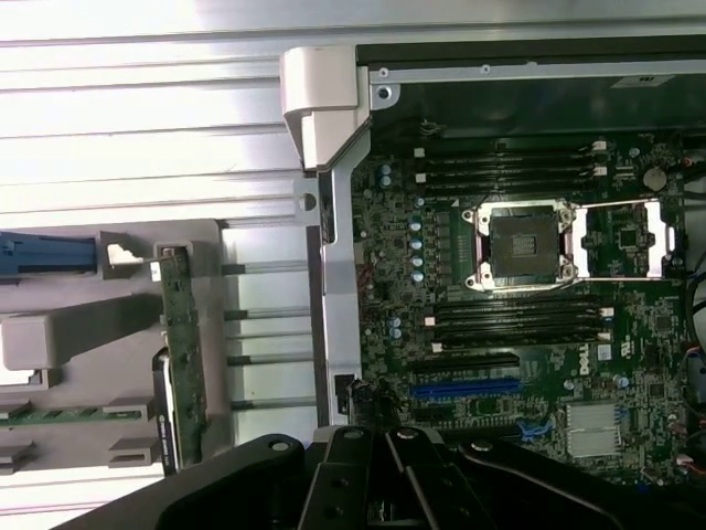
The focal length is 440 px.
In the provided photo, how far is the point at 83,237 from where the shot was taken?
0.320 metres

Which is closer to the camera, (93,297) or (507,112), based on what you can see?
(507,112)

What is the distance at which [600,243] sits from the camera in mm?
365

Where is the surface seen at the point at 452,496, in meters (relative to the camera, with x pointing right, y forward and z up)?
(0.018, 0.079, -0.041)

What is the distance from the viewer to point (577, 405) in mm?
365

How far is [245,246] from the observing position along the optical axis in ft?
1.227

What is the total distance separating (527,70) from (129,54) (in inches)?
12.89

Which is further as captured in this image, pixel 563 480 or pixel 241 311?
pixel 241 311

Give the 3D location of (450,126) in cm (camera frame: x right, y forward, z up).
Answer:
(7.3, 32.2, 10.7)

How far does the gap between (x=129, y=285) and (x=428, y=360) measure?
0.852ft

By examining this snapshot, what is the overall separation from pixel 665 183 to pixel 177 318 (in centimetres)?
40.7

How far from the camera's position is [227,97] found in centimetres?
36.8

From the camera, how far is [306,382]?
379 millimetres

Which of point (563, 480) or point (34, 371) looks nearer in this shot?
point (563, 480)

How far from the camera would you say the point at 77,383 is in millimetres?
366

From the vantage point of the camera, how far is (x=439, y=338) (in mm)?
358

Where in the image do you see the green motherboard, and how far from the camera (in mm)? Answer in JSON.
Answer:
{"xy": [387, 276], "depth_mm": 360}

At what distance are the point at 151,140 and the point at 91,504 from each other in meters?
0.321
